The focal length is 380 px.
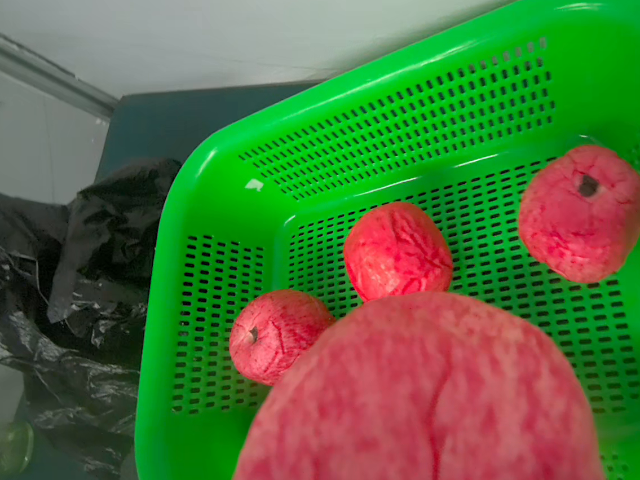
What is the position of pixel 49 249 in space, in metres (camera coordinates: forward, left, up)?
(0.357, 0.210, -0.008)

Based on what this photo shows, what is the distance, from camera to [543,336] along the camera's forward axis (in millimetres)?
73

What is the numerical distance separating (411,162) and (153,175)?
0.257 m

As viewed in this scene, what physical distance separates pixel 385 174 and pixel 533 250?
0.469ft

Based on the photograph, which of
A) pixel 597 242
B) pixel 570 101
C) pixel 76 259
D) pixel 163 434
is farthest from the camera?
pixel 76 259

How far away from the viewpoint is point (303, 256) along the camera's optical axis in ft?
1.166

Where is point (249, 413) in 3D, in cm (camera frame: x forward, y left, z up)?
(31.4, 5.3, -12.9)

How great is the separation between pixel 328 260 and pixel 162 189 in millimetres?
187

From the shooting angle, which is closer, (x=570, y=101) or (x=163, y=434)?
(x=570, y=101)

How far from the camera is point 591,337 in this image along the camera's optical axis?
20.9 centimetres

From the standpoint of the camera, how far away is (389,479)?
0.061 meters

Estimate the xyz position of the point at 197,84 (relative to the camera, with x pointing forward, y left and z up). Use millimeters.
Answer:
(527, 145, 180)

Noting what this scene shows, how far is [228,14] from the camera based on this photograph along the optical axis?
381mm

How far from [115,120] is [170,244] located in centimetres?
39.0

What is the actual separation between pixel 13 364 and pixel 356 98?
1.087ft

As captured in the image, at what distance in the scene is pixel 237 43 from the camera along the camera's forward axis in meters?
0.415

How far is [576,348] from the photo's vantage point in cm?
21.2

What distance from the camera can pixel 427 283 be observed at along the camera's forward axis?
8.91 inches

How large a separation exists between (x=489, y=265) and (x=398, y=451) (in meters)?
0.226

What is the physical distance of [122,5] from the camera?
1.390 ft

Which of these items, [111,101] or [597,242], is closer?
[597,242]

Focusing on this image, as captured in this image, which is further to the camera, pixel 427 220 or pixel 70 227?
pixel 70 227

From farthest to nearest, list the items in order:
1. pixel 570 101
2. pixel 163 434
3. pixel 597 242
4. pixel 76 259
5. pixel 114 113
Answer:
pixel 114 113, pixel 76 259, pixel 163 434, pixel 570 101, pixel 597 242
